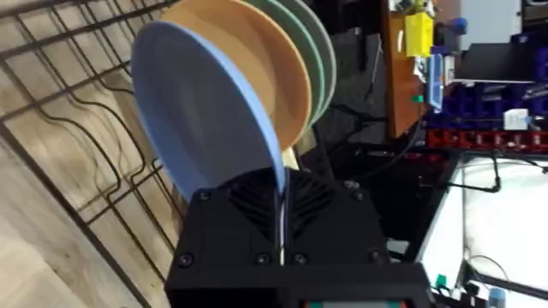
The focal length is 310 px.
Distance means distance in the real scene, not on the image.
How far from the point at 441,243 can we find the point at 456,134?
65.30 inches

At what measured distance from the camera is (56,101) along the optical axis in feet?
0.906

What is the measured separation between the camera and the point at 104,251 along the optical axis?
0.981 feet

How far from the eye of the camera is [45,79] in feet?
0.881

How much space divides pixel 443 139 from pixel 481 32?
0.959m

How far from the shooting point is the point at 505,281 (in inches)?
76.50

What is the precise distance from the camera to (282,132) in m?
0.330

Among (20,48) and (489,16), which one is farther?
(489,16)

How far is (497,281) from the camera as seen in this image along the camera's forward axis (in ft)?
6.468

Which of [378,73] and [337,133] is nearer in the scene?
[337,133]

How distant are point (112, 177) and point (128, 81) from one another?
0.100m

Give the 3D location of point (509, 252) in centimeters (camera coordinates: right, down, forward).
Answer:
(140.4, 62.8, 189.5)

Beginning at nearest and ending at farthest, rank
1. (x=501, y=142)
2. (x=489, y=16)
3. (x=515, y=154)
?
1. (x=515, y=154)
2. (x=489, y=16)
3. (x=501, y=142)

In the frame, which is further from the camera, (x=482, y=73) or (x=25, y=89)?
(x=482, y=73)

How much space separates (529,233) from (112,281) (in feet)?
7.332

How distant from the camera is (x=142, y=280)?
350mm

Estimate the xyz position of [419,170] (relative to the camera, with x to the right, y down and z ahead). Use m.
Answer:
(0.931, 0.138, 2.050)

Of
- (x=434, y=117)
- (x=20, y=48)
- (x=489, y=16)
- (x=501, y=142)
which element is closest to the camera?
(x=20, y=48)

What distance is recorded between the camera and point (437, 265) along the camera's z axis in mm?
1570

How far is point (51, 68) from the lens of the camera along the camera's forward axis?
0.270 m

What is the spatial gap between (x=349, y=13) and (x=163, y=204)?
127.6cm

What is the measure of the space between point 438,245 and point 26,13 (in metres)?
1.738

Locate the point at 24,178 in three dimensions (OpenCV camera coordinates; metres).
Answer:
(-0.213, 0.024, 0.262)
